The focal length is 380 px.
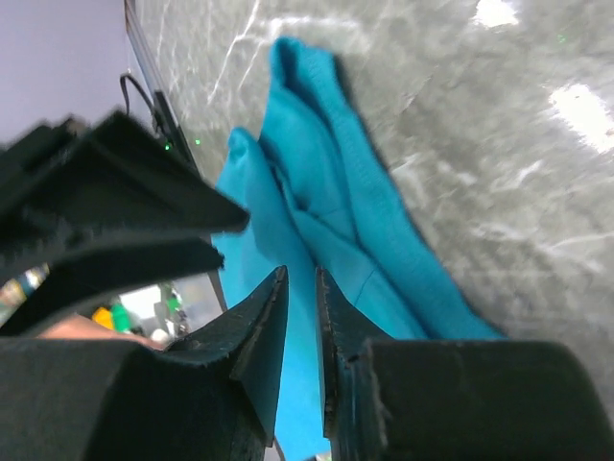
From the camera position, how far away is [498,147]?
0.128 m

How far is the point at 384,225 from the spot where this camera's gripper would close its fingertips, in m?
0.053

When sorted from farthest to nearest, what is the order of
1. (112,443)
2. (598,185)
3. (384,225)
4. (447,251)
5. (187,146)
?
(187,146), (384,225), (447,251), (598,185), (112,443)

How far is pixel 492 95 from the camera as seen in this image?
12.5 cm

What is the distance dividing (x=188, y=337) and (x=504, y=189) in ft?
0.365

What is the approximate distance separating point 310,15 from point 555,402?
0.699 ft

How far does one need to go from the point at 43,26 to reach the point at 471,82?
714 millimetres

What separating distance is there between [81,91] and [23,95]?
9.0 cm

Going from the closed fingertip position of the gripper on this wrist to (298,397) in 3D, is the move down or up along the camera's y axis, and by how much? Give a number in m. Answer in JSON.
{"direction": "down", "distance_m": 0.097}

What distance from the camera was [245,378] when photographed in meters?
0.064

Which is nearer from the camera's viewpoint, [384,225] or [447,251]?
[447,251]

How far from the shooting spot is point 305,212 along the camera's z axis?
22.6 centimetres

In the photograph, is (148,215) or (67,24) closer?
(148,215)

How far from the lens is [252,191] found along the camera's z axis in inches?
9.99

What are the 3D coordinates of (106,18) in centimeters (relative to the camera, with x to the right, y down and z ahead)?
(-34.6, -34.7, 61.7)

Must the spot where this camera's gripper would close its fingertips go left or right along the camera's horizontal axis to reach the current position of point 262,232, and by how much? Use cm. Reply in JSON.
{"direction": "left", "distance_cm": 2.9}

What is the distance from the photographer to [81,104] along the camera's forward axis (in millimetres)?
732

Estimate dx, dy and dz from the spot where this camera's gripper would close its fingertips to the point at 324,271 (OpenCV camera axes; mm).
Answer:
(9, -3, -10)

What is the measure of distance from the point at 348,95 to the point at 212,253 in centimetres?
12.7

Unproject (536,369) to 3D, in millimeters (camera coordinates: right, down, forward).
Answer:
(19, 12, 32)

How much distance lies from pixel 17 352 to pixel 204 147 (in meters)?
0.417

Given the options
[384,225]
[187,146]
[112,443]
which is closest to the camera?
[112,443]

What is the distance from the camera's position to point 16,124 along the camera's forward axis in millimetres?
699

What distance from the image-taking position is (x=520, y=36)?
0.371 ft

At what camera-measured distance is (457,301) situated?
0.156 meters

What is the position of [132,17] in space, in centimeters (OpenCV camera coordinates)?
(-29.1, -33.6, 59.6)
